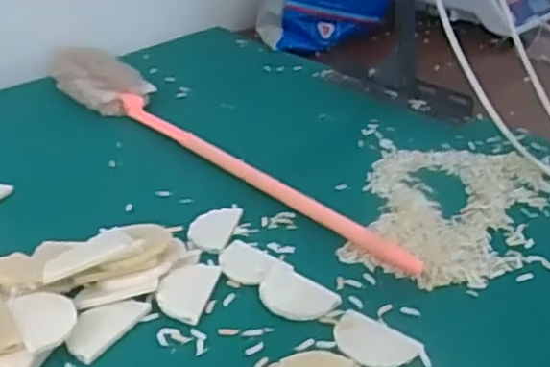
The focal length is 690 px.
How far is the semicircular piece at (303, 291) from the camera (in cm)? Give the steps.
Opposite edges: (262, 278), (325, 314)
Actual size: about 6.0 cm
Size in pixels = sqrt((325 - 262)^2 + (314 - 278)^2) = 73 px
Distance = focal length * actual size / size in pixels = 690 * 6.0 / 73 = 56.7 cm
